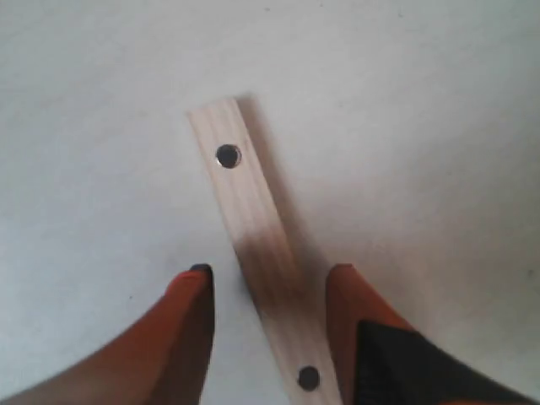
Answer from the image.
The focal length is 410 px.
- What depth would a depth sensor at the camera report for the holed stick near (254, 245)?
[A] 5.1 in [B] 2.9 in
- A
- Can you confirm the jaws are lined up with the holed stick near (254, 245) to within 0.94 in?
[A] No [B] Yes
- B
